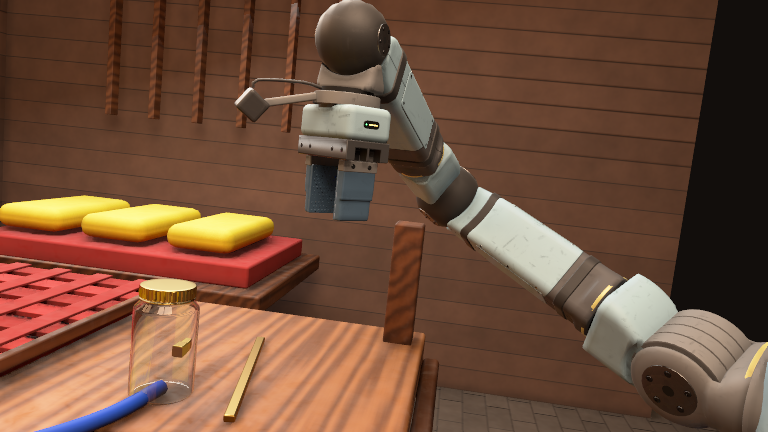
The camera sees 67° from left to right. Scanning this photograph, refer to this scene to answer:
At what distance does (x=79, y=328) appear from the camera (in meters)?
1.073

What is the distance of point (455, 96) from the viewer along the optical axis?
2.755m

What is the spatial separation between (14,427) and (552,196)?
2376mm

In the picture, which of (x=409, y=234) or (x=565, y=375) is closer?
(x=409, y=234)

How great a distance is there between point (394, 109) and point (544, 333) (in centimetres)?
239.1

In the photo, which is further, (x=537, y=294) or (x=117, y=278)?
(x=117, y=278)

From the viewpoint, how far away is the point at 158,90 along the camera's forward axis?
278.8 centimetres

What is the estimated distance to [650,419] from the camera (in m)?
2.777

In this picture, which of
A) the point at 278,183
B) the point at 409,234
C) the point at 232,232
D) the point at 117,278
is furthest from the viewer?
the point at 278,183

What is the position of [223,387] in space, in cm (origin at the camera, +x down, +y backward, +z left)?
(29.1, -98.4, 27.2)

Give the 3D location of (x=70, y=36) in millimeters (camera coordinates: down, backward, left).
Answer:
(-921, -2974, 1609)

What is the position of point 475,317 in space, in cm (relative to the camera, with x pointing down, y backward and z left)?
(49.9, -284.8, -45.0)

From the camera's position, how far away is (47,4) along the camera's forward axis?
2.973 metres

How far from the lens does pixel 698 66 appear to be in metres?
2.604

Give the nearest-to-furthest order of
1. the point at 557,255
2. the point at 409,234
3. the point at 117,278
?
1. the point at 557,255
2. the point at 409,234
3. the point at 117,278

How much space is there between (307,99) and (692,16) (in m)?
2.596

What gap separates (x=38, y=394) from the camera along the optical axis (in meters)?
0.892

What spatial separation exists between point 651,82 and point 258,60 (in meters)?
1.856

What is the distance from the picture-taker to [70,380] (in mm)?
951

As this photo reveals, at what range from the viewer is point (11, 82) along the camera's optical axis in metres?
3.042

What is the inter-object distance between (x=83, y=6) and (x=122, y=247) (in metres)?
1.567

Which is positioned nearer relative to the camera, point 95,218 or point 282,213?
point 95,218

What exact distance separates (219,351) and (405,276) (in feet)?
1.372
